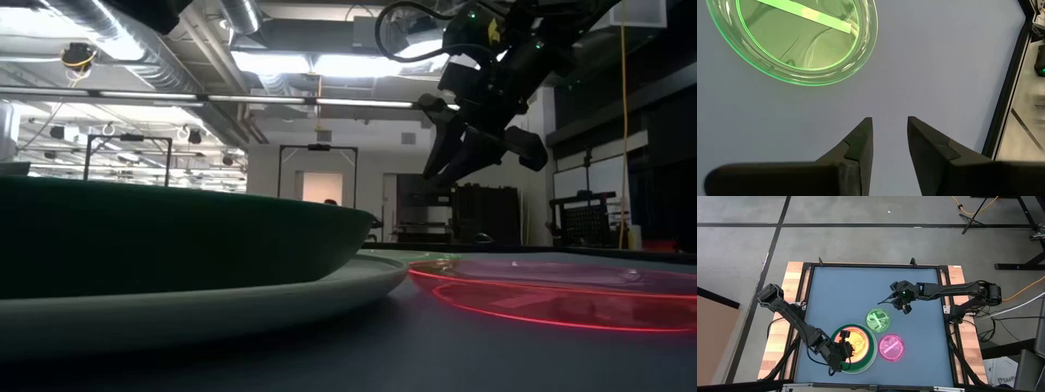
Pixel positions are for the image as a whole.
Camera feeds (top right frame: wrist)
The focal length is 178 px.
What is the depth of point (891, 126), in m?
0.231
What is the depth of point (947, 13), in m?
0.308
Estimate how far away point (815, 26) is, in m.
0.187
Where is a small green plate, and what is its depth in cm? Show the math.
Location: (800, 38)
Opposite edges: (728, 42), (875, 42)
Size in the image = 875 − 728 = 147 px
Physical size ≈ 14.9 cm
Depth = focal length × physical size ÷ size in the image = 178 × 14.9 ÷ 147 = 18.0 cm
